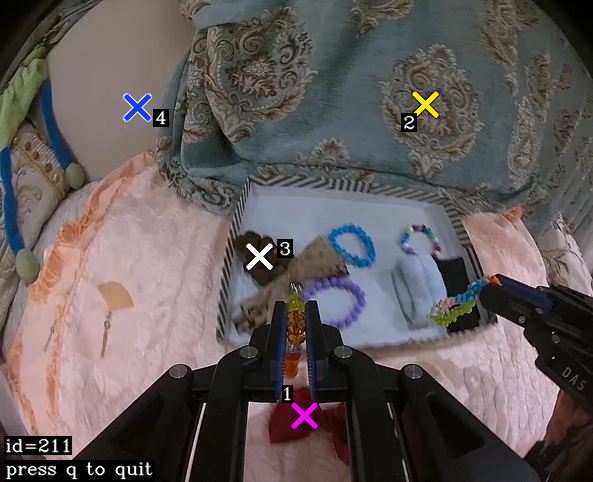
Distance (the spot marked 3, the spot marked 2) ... 0.357 meters
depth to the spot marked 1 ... 0.153 meters
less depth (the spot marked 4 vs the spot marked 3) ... The spot marked 3
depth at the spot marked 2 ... 0.278 meters
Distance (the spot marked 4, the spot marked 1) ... 0.566 meters
